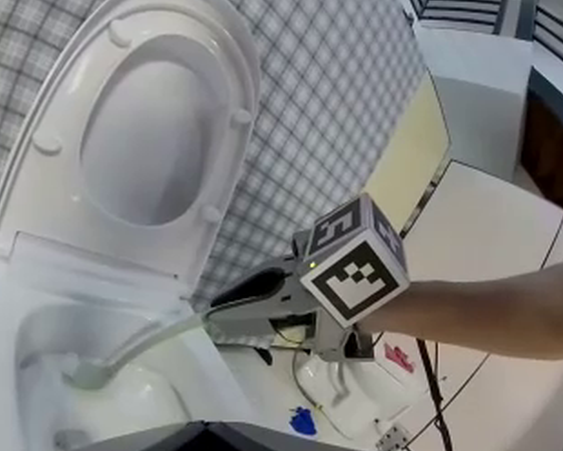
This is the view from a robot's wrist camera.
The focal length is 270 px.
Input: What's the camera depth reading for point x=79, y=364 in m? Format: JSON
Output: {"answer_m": 0.32}
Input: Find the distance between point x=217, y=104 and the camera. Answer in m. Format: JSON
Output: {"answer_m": 0.49}
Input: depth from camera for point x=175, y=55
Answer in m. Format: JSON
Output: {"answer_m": 0.42}
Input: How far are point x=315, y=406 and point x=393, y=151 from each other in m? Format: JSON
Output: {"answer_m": 1.31}
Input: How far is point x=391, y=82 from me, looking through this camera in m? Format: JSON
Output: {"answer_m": 1.21}
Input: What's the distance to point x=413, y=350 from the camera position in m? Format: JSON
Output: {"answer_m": 1.64}
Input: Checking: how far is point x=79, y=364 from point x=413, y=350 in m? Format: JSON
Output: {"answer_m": 1.84}
